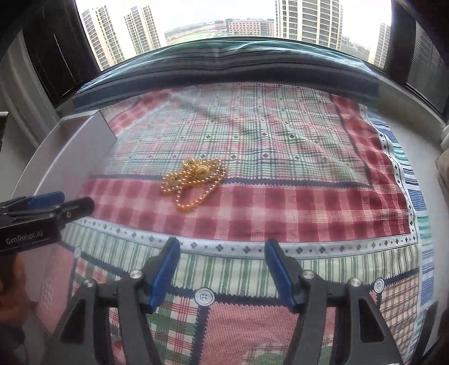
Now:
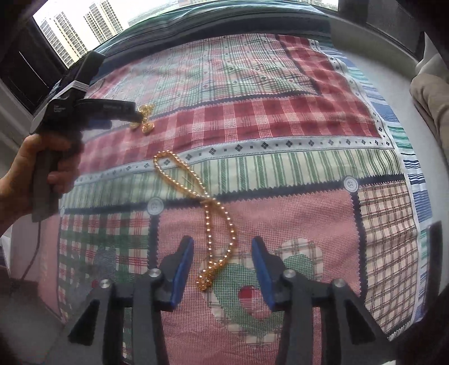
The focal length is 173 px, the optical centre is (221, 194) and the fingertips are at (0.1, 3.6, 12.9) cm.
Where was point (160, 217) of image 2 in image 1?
[210, 309]
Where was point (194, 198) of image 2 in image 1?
[249, 297]
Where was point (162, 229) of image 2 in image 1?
[211, 321]
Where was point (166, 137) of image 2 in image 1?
[220, 216]
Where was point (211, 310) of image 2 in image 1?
out of view
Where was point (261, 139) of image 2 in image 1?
[320, 243]
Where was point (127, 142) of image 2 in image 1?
[168, 203]
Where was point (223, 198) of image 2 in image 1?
[277, 300]
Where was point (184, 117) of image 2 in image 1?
[242, 195]
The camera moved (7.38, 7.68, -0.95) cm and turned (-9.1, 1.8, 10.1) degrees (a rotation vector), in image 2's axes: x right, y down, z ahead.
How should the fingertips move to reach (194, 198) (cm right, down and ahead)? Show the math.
In image 1: (249, 297)
Lens distortion: too large to triangulate
Depth ≈ 19.2 cm
Right of the camera = (x − centre x) × depth ÷ focal length = (194 − 221) × 19.2 ÷ 173 = -3.0 cm
Down from the camera = (y − centre y) × depth ÷ focal length = (198 − 194) × 19.2 ÷ 173 = 0.4 cm
From the fingertips = (right, down, depth) − fingertips = (-3.0, 0.4, 19.2) − (0.1, 3.6, 12.9) = (-3.1, -3.2, 6.3) cm
If I closed now, would that point be between the fingertips? no
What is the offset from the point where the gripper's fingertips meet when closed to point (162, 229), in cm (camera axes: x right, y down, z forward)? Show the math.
In image 1: (211, 321)
Lens distortion: too large to triangulate
Depth ≈ 18.6 cm
Right of the camera ≈ -6.7 cm
Down from the camera ≈ 4.0 cm
From the fingertips = (right, down, depth) − fingertips = (-6.7, 4.0, 18.6) − (0.1, 3.6, 12.9) = (-6.8, 0.4, 5.7) cm
If I closed now, would that point be between the fingertips? no
